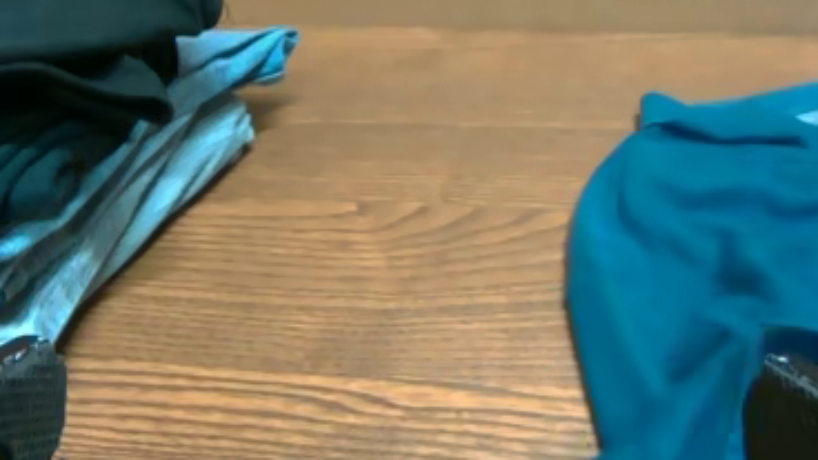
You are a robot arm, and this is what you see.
Query: How far to the side of the end effector does the shirt located at (810, 234) lie? A rough figure will do.
Result: 8 inches right
Query: how far do I still have to push forward to be even with the shirt located at (810, 234)
A rough figure will do.
Result: 9 inches
